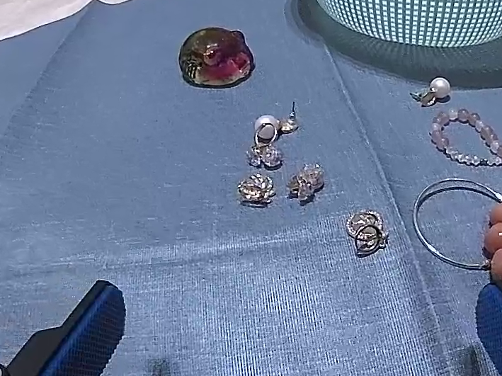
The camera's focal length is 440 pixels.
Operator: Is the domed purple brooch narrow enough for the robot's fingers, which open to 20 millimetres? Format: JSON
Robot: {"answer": false}
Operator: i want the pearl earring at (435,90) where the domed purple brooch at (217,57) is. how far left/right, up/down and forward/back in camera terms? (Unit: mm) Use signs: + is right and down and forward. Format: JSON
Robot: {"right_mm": -121, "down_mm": -22, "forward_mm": 16}
